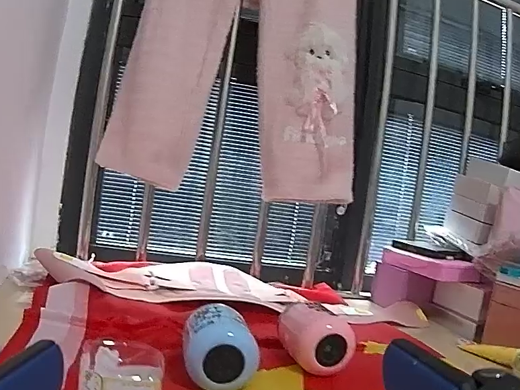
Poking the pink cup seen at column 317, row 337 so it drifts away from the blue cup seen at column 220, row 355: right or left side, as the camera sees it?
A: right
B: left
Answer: B
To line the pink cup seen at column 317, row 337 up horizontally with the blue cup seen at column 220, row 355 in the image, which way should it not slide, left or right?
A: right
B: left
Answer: A
